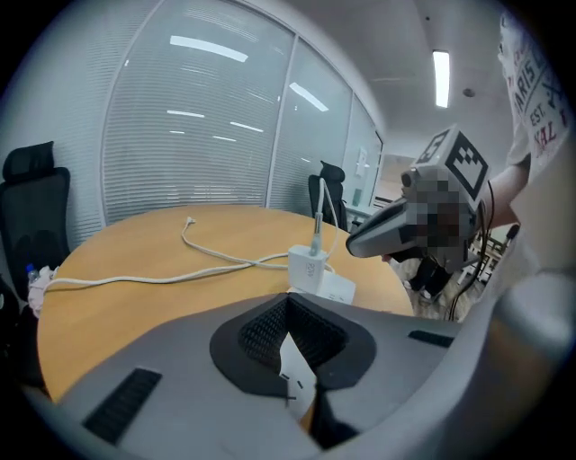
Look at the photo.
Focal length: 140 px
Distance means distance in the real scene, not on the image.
Find the distance between the point at <286, 165> and the point at <366, 163>.

About 199.5 centimeters.

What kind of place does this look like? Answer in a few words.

an office meeting room

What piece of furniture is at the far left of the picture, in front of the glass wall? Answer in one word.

chair

Tell me the distance between the spot at <310, 267> and the point at <372, 204>.

About 370.7 centimeters.

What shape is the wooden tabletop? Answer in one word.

round

